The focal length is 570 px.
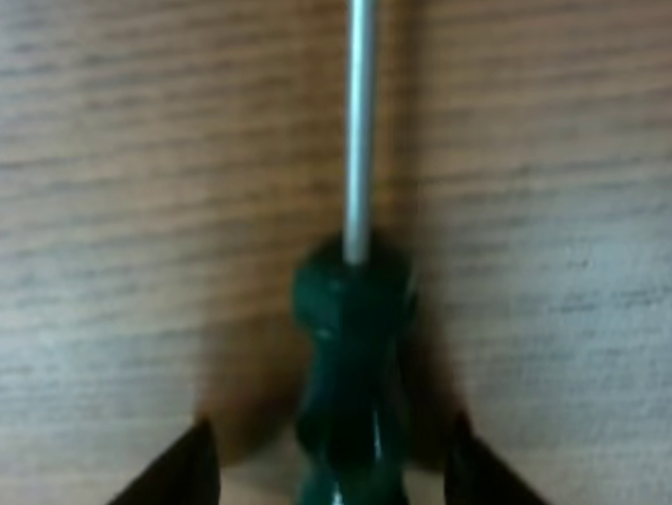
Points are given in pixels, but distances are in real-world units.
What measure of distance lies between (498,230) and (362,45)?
1.23 inches

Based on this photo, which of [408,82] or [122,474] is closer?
[408,82]

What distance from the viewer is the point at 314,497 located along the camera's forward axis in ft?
0.277

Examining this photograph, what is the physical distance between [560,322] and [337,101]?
0.152 feet

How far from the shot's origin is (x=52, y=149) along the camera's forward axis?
72mm

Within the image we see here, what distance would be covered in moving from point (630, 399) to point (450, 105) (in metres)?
0.058

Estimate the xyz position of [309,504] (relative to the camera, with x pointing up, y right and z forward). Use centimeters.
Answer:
(-3.7, -0.4, 8.5)

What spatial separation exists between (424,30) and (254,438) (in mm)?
69

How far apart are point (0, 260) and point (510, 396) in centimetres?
7.9

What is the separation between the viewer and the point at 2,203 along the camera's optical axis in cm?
7.6

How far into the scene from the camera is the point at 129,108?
69mm

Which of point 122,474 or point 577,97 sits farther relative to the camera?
point 122,474

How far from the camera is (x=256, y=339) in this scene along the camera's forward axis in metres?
0.086

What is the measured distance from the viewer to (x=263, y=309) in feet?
0.273

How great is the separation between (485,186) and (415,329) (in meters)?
0.024

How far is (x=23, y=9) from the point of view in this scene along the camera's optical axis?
6.4 centimetres

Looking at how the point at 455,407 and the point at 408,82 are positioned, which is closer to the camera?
the point at 408,82

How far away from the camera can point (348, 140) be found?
68 mm

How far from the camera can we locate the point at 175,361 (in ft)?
0.289

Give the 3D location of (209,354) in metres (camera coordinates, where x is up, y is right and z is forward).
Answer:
(-0.015, -0.019, 0.087)

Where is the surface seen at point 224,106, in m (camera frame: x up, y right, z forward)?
(0.018, -0.013, 0.069)
